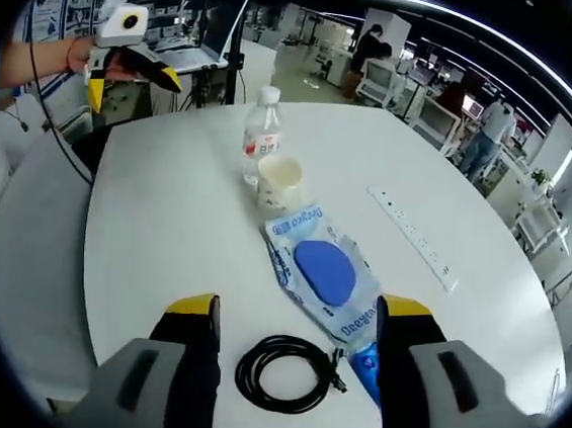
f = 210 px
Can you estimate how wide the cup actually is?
approx. 2.5 in
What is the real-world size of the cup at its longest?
approx. 3.7 in
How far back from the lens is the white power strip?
approx. 13.6 in
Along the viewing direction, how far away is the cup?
approx. 12.3 in
